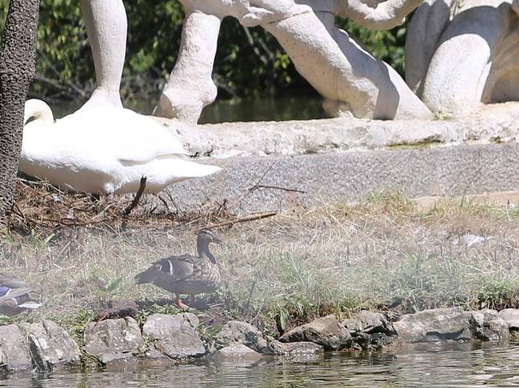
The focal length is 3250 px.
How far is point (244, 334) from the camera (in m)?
13.43
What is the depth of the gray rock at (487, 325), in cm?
1407.0
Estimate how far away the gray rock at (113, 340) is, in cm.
1305.5
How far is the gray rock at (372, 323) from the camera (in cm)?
1376.6
